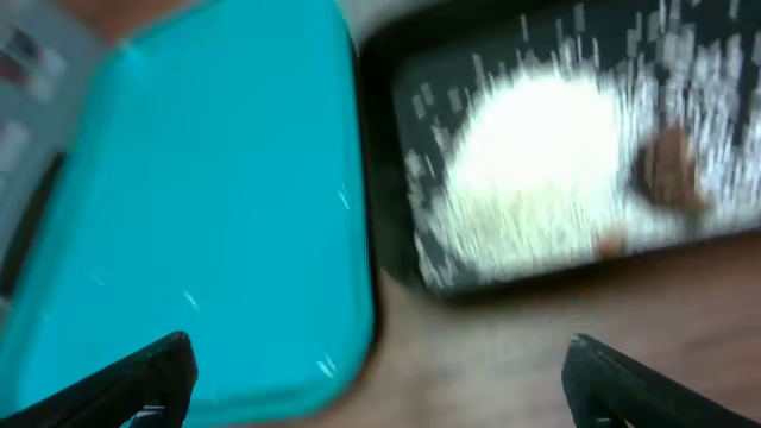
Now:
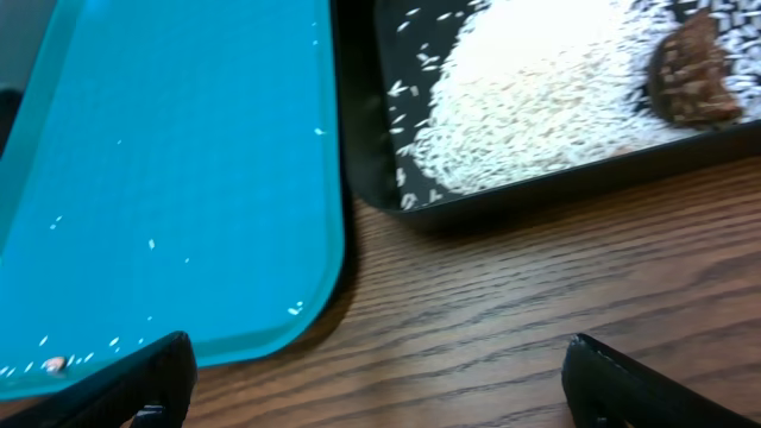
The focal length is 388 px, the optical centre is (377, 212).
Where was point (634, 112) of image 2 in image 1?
[622, 199]
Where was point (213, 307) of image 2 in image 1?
[252, 363]
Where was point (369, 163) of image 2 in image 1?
[394, 237]
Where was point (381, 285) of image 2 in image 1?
[406, 347]
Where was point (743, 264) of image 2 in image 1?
[720, 336]
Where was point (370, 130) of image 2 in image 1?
[392, 202]
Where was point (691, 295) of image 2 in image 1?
[677, 363]
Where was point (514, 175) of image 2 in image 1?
[522, 253]
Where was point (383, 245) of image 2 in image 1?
[406, 310]
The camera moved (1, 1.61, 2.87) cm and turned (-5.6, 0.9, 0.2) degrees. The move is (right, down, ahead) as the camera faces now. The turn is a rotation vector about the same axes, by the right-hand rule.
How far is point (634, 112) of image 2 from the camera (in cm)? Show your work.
In image 1: (622, 199)
Lens distortion: small
Corrected for the turn = (622, 199) rotated by (5.6, -0.9, -0.2) degrees = (615, 160)
Shift in y = 160 − 112 = 48 px
Pixels from centre = 160 − 212 = -52 px
Depth = (focal length × move down − pixels from centre × move ahead) / shift = (388 × 1.61 − (-52) × 2.87) / 48 = (624.68 − (-149.24)) / 48 = 773.92 / 48 = 16.1 cm
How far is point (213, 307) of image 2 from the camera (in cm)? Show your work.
In image 1: (252, 363)
Lens distortion: small
Corrected for the turn = (252, 363) rotated by (5.6, -0.9, -0.2) degrees = (250, 322)
Shift in x = 250 − 213 = 37 px
Pixels from centre = 250 − 377 = -127 px
Depth = (focal length × move right − pixels from centre × move ahead) / shift = (388 × 1 − (-127) × 2.87) / 37 = (388 − (-364.49)) / 37 = 752.49 / 37 = 20.3 cm
